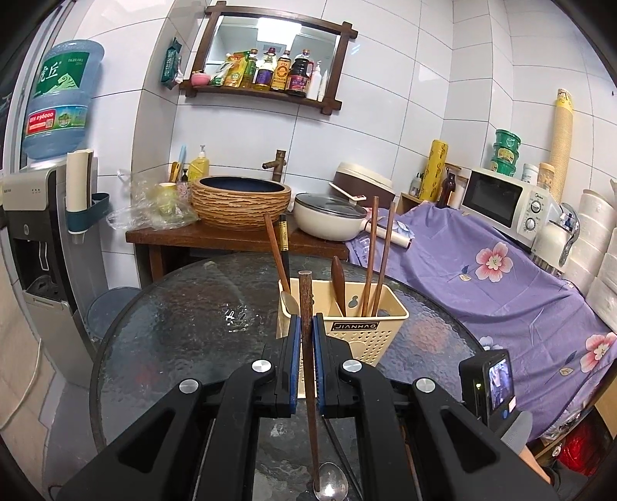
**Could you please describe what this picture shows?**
The picture shows a kitchen with white tiled walls, where a black gripper is positioned before a round table holding a container of utensils, with cookware, a water dispenser and bottles of condiments nearby.

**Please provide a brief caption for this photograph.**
A robotic gripper reaches towards a dark round table in a tiled kitchen.

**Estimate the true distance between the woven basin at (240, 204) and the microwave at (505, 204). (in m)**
1.046 m.

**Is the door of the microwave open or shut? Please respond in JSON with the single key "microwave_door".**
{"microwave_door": "shut"}

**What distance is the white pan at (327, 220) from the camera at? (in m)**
0.791 m.

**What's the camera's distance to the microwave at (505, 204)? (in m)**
0.720 m.

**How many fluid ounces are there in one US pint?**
There are 16 US fluid ounces in one US pint.

